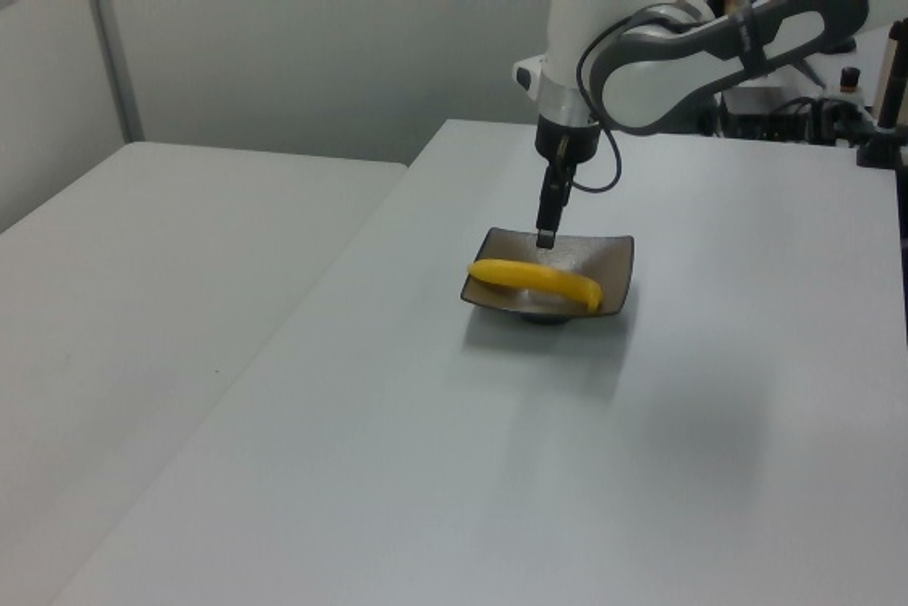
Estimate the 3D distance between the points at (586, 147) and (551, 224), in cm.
9.9
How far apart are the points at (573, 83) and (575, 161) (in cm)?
10.7
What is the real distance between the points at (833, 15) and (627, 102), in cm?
19.4
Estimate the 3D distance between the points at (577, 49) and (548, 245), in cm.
25.8
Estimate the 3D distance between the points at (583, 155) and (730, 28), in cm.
27.2
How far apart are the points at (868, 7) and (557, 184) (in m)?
0.38
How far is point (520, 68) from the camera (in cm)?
115.9
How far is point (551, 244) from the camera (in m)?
1.24
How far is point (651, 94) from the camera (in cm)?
95.9
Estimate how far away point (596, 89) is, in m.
0.99
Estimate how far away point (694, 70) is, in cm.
93.7
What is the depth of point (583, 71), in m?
1.07
